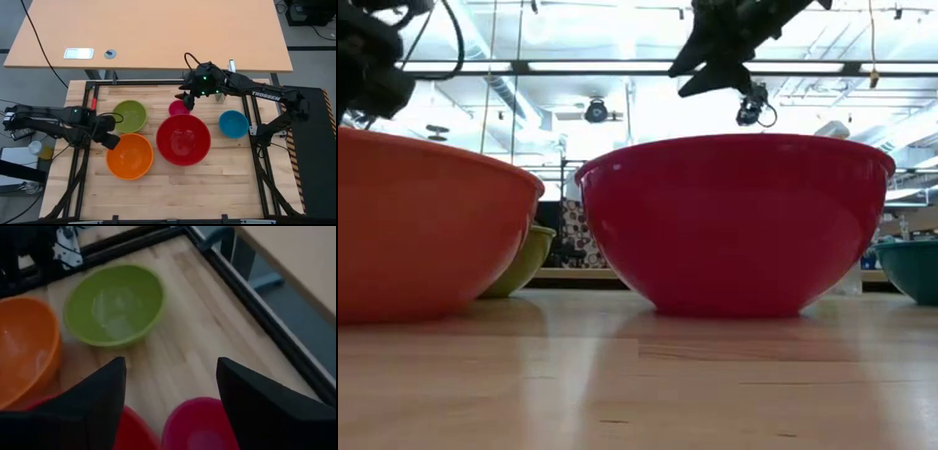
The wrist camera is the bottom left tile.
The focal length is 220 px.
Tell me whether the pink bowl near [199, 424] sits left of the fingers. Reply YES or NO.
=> NO
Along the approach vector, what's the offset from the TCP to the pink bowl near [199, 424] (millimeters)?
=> 167 mm ahead.
